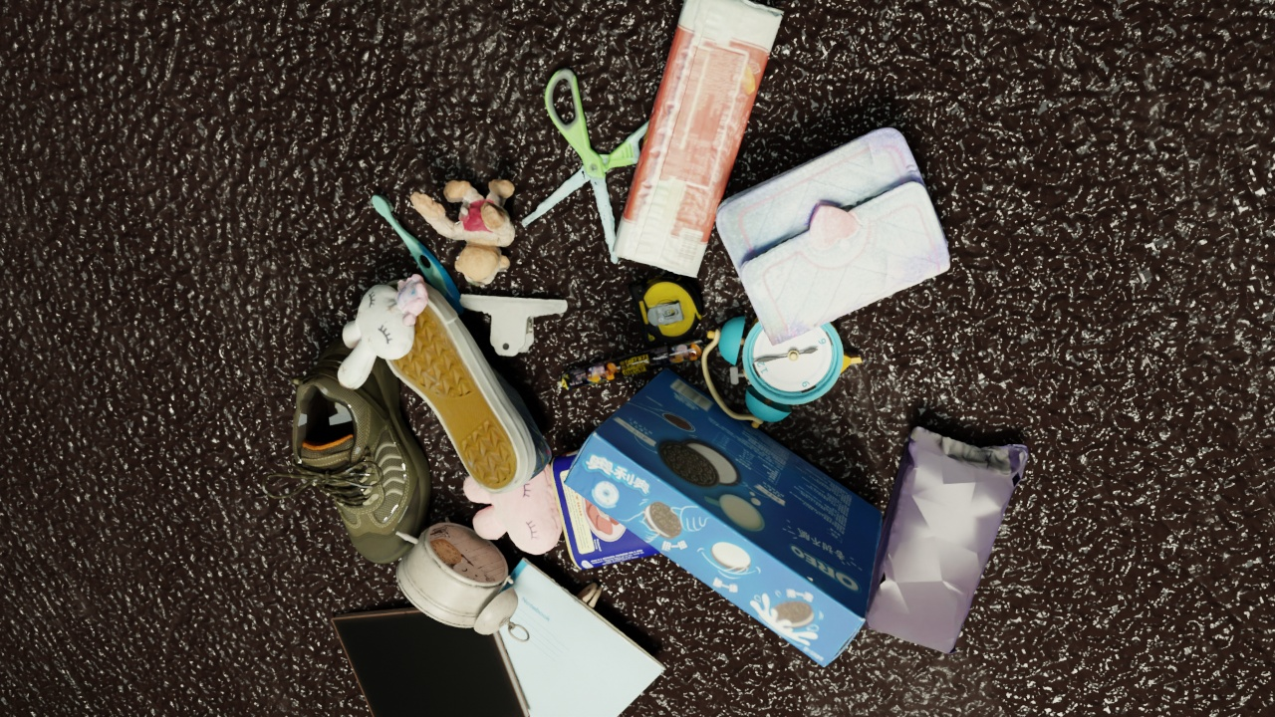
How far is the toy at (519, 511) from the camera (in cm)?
89.5
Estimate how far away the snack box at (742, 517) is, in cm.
74.3
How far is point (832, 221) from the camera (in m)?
0.69
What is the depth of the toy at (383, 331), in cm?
82.2
